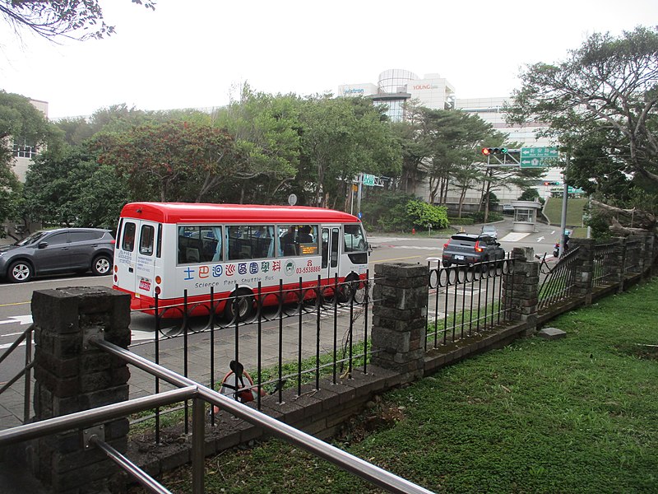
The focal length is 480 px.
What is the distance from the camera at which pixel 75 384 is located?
2.95m

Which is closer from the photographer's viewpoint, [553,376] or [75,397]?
[75,397]

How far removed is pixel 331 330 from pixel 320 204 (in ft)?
99.3

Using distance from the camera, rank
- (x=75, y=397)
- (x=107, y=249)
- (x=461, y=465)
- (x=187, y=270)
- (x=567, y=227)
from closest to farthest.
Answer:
1. (x=75, y=397)
2. (x=461, y=465)
3. (x=187, y=270)
4. (x=107, y=249)
5. (x=567, y=227)

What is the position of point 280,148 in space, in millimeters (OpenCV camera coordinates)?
(-2502, -5025, 24578)

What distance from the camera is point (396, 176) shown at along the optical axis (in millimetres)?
54875

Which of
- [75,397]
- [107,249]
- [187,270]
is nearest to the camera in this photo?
[75,397]

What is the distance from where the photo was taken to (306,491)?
11.3 feet

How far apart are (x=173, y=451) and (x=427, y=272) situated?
3.22m

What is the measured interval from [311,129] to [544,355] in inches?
963

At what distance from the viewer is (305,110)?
30672mm

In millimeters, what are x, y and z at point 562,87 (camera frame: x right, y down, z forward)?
(7673, -5237, 15820)

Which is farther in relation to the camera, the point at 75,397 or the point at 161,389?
the point at 161,389

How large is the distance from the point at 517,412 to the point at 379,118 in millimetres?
41399

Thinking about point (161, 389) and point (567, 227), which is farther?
point (567, 227)

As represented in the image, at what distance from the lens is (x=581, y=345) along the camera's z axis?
7.58 metres

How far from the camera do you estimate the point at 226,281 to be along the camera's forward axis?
10.1 meters

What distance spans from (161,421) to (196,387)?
2.92 m

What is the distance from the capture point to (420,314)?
18.0ft

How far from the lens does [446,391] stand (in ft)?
17.6

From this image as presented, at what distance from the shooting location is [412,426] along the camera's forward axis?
4512 millimetres

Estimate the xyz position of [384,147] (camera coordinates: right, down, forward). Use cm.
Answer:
(392, -700, 3397)

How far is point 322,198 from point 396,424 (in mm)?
37162
